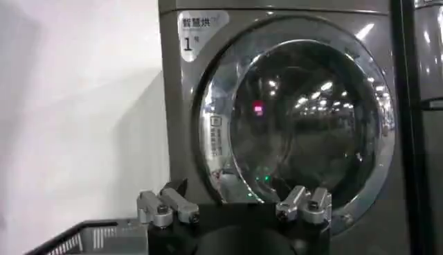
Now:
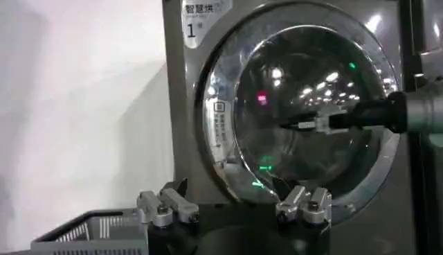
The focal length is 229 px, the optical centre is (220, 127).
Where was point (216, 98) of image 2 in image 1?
[212, 109]
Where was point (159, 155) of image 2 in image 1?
[155, 163]
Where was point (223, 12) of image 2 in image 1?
[219, 26]
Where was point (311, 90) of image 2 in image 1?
[306, 100]
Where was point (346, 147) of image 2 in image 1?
[342, 158]
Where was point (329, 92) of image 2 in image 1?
[324, 101]
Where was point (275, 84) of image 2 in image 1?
[271, 95]
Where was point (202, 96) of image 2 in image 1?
[199, 107]
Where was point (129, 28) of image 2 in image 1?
[125, 36]
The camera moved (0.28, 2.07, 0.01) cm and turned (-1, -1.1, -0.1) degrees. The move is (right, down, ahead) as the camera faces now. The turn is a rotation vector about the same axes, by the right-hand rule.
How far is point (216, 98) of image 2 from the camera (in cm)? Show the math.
Same point in image 1: (212, 109)
Lens distortion: small
Without the rotation = (212, 109) rotated by (1, 1.1, 0.1) degrees = (216, 105)
Parallax in y = 105 - 98 = 7 px, too small to triangulate
Depth: about 52.6 cm
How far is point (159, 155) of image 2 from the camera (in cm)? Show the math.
Same point in image 1: (155, 163)
Lens distortion: small
Without the rotation = (155, 163) rotated by (1, 1.1, 0.1) degrees = (160, 159)
Parallax in y = 159 - 155 = 4 px, too small to triangulate
Depth: about 131.3 cm
